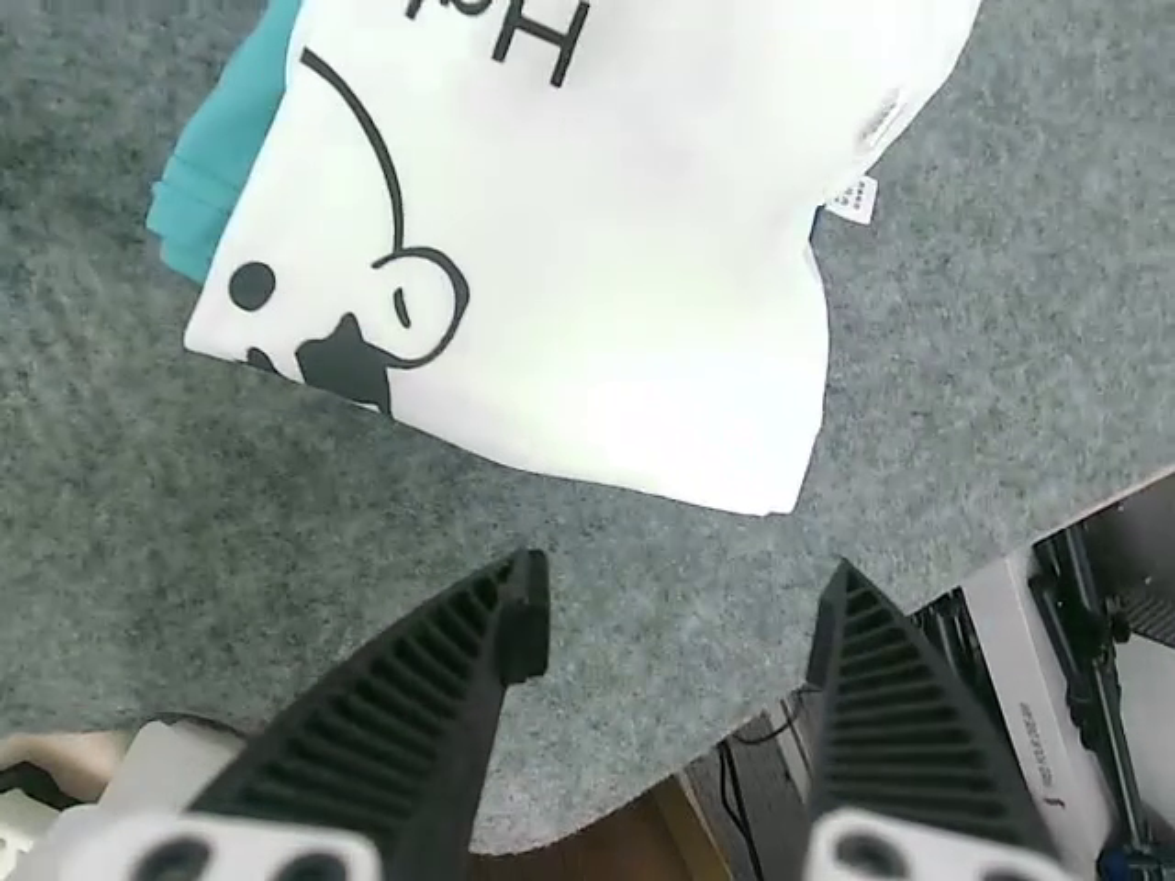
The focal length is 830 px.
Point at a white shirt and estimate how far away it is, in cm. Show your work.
Location: (606, 219)
Edge pixels: (289, 68), (814, 259)
Span in pixels = √((814 - 289)² + (259 - 68)²) = 559 px
Actual span ≈ 12.7 cm
Depth = focal length · actual span / span in pixels = 830 · 12.7 / 559 = 18.9 cm
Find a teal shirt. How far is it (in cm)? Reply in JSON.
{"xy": [202, 173], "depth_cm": 19.6}
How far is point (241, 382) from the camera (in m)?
0.243
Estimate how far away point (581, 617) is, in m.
0.263
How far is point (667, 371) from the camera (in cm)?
19.1
